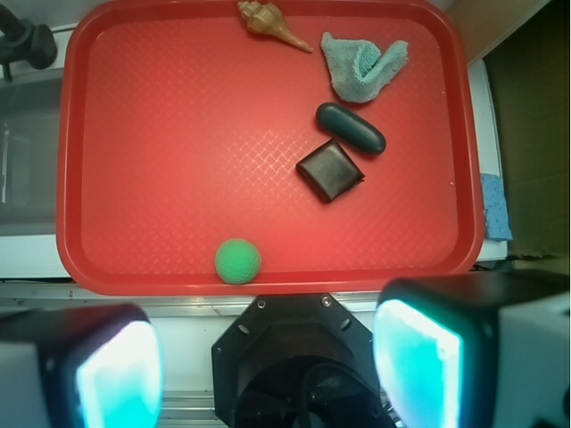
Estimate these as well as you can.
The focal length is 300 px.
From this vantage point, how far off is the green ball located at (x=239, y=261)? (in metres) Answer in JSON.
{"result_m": 0.248}
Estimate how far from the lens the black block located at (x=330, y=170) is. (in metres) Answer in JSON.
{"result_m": 0.268}
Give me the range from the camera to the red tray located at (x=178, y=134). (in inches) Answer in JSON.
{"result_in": 11.4}
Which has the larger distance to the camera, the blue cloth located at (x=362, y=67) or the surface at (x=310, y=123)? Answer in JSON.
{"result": "surface at (x=310, y=123)"}
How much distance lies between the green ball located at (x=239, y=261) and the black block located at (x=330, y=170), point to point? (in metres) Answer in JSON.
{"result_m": 0.115}
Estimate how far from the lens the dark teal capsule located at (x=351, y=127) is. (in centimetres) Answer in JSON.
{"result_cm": 27.1}
